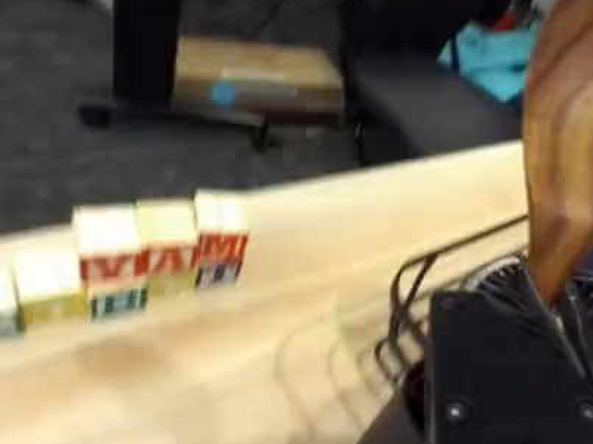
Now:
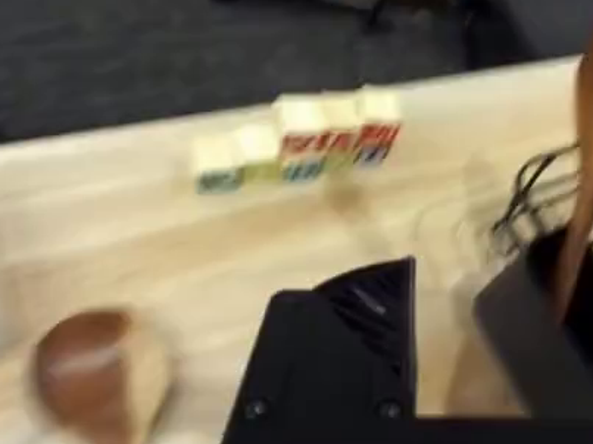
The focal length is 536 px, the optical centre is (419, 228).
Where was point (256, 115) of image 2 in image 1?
[61, 236]
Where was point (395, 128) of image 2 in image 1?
[242, 238]
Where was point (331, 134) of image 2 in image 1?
[153, 251]
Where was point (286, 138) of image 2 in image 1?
[83, 262]
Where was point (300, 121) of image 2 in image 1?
[106, 237]
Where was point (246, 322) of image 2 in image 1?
out of view
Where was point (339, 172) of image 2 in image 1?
[174, 299]
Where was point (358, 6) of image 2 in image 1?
[244, 123]
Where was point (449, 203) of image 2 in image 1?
[322, 323]
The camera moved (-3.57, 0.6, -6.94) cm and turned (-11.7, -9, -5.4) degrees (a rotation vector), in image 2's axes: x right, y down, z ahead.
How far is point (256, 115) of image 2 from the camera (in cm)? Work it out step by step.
Same point in image 1: (61, 236)
Lens distortion: small
With the camera's turn undone = (61, 236) rotated by (11.7, 9, 5.4) degrees = (171, 101)
Disparity in x = 171 - 256 = -85 px
Pixels from centre = 171 - 419 = -248 px
Depth = (focal length * move right - pixels from centre * move ahead) / disparity = (536 * (-3.57) - (-248) * (-6.94)) / (-85) = (-1913.52 - 1721.12) / (-85) = -3634.64 / (-85) = 42.8 cm
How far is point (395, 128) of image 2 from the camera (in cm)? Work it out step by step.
Same point in image 1: (242, 238)
Lens distortion: small
With the camera's turn undone = (242, 238) rotated by (11.7, 9, 5.4) degrees = (334, 116)
Disparity in x = 334 - 395 = -61 px
Pixels from centre = 334 - 419 = -85 px
Depth = (focal length * move right - pixels from centre * move ahead) / disparity = (536 * (-3.57) - (-85) * (-6.94)) / (-61) = (-1913.52 - 589.9) / (-61) = -2503.42 / (-61) = 41.0 cm
